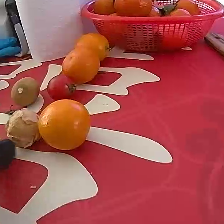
Query: From this vantage point, how far off is the point at (46,131)? (Unit: cm) A rough figure will do.
Result: 14
Query: Answer this for the image: the point at (16,89) closer to the camera than the point at (12,200)? Yes or no?
Result: no
Query: If I'm looking through this camera, how far away is the point at (119,86)? (Unit: cm) A rough figure will do.
Result: 20
